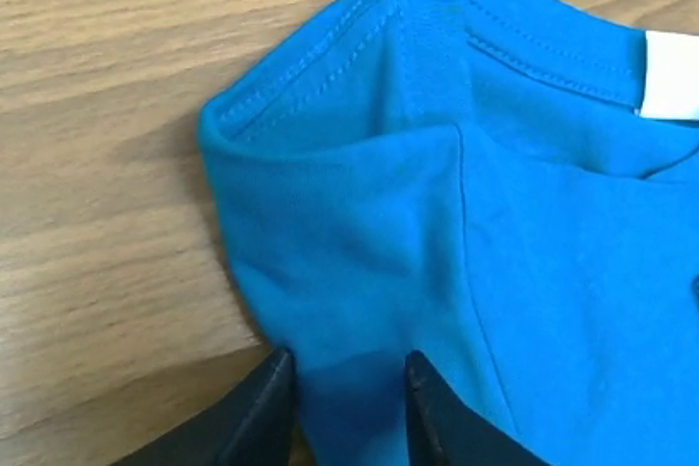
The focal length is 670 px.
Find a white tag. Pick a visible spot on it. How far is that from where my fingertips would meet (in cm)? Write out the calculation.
Where the fingertips would meet: at (344, 364), depth: about 14.9 cm
White tag: at (679, 93), depth: about 18.6 cm
Ahead = object depth - fingertip depth = 18.6 - 14.9 = 3.7 cm
Right of the fingertips: about 9.2 cm
Down from the fingertips: about -7.1 cm
Distance = sqrt(ahead^2 + right^2 + down^2) = sqrt(3.7^2 + 9.2^2 + (-7.1)^2) = 12.2 cm
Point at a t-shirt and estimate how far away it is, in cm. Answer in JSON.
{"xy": [667, 301], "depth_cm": 18.6}
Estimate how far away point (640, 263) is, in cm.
18.1
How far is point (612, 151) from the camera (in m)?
0.179
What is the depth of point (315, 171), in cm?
13.6
